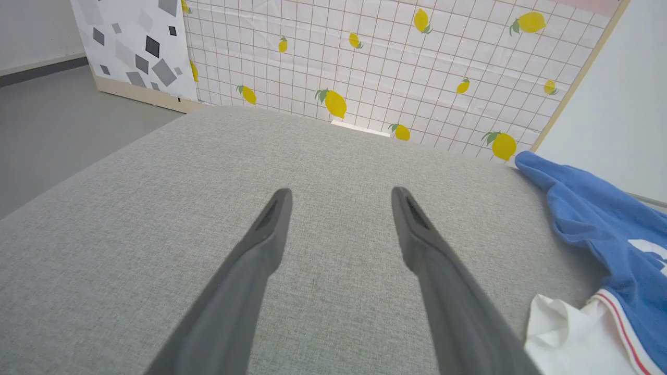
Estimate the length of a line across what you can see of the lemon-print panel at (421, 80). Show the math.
Actual size ≈ 124.8 cm
Endpoints: (198, 80), (580, 80)
Size in pixels = 580 − 198 = 382 px
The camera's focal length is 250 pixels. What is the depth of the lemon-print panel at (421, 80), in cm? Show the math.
Distance from the camera = focal length × actual size ÷ size in pixels = 250 × 124.8 ÷ 382 = 81.7 cm
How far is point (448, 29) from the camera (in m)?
0.695
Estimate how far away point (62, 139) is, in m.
0.841
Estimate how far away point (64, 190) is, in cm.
23.3
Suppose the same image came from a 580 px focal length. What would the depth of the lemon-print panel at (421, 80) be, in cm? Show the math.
Distance from the camera = focal length × actual size ÷ size in pixels = 580 × 124.8 ÷ 382 = 189.5 cm
